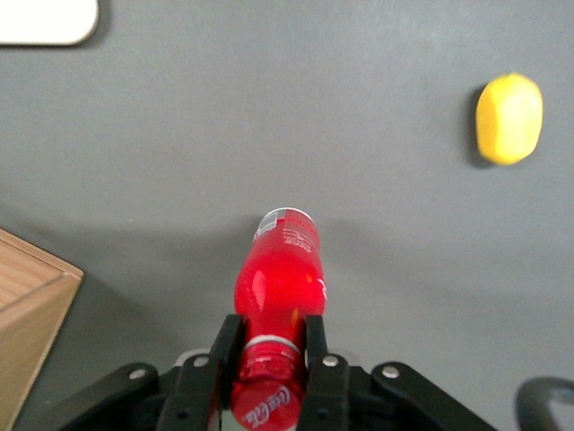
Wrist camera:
**To bring the camera into contact with one of the bottle seen at column 280, row 286 or the yellow lemon, which needs less travel?**
The bottle

**Does the bottle seen at column 280, row 286 sit sideways between the yellow lemon and the image's right edge?**
No

**If the arm was aimed at the yellow lemon but stopped at the bottle seen at column 280, row 286, on which side of its target did it miss, right or left?**
Left

**If I tell someone to run a cable straight from the camera to one object, which needs more cable, the yellow lemon or the bottle seen at column 280, row 286?**
The yellow lemon

